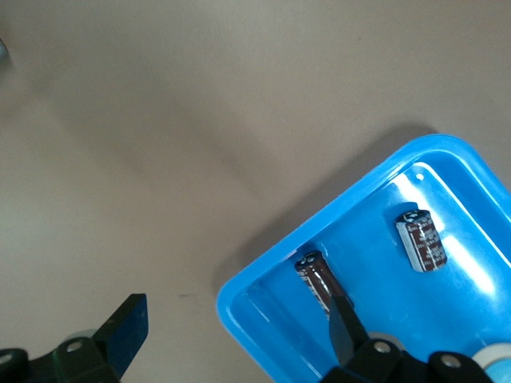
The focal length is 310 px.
Operator: what sideways move puts the gripper in line with the capacitor at x=318, y=279?
A. left by 6 centimeters
B. right by 6 centimeters
Robot: B
Operator: how far forward must the claw go to be level with the capacitor at x=318, y=279
A. 11 centimeters
B. 32 centimeters
C. 18 centimeters
Robot: A
